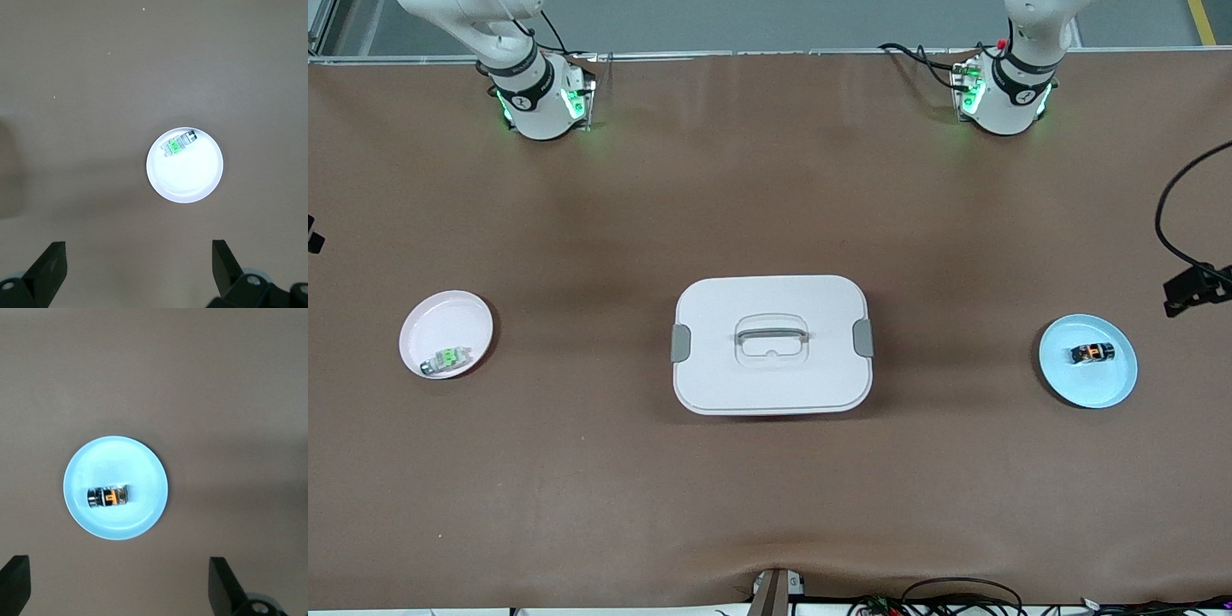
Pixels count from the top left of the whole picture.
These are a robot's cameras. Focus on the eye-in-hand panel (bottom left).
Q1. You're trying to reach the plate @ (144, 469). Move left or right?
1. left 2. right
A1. 2

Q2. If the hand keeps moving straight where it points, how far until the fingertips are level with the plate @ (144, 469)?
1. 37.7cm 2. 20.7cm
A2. 1

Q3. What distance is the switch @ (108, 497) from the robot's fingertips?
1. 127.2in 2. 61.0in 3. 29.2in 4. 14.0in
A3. 4

